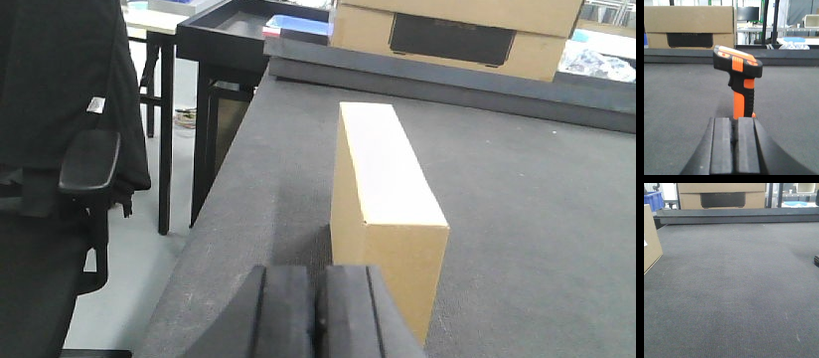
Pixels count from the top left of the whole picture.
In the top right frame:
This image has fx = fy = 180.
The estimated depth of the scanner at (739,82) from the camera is 368 millimetres.
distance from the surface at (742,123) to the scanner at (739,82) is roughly 265 millimetres
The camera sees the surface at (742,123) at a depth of 106 millimetres.
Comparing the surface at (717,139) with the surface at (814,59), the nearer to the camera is the surface at (717,139).
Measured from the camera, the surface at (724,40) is 1010 millimetres away.
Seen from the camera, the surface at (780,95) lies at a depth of 598 millimetres.
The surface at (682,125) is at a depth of 433 millimetres.
